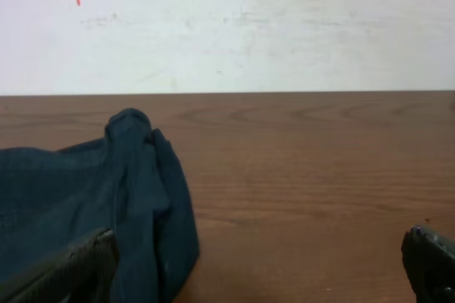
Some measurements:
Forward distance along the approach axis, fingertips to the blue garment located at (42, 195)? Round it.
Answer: 7 inches
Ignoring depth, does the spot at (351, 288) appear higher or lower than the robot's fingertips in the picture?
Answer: lower
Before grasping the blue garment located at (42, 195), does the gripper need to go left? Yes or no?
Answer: yes
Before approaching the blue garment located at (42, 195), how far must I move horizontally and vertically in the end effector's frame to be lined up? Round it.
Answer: left by 9 inches, then down by 5 inches
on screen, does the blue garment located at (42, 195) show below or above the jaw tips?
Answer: above
